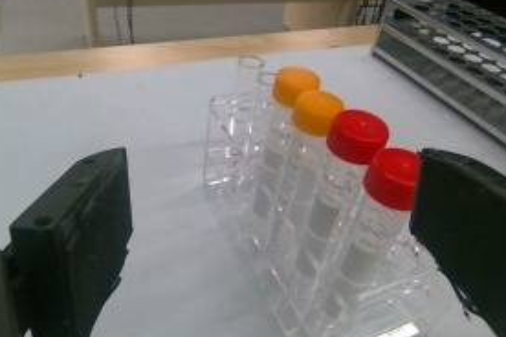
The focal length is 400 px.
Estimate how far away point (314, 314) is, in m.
0.176
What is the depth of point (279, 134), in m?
0.191
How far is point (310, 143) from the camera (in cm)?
16.7
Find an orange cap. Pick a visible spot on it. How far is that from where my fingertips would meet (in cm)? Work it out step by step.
Where the fingertips would meet: at (267, 189), depth ≈ 11.2 cm
Orange cap: at (318, 107), depth ≈ 16.1 cm
Ahead = object depth - fingertip depth = 16.1 - 11.2 = 4.9 cm
Right of the fingertips ≈ 2.5 cm
Down from the fingertips ≈ -3.0 cm
Distance = √(ahead² + right² + down²) = √(4.9² + 2.5² + (-3.0)²) = 6.3 cm
